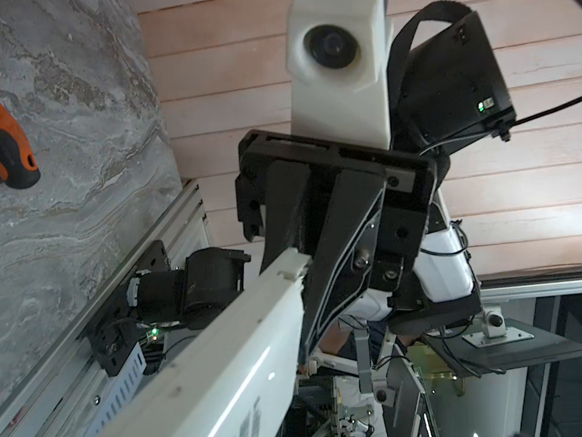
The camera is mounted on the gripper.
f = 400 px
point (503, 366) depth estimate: 27.5 inches
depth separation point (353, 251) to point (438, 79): 1.6 inches
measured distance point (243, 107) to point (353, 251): 23.6 inches
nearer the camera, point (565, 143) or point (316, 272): point (316, 272)
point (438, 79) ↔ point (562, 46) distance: 24.0 inches
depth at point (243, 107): 29.4 inches
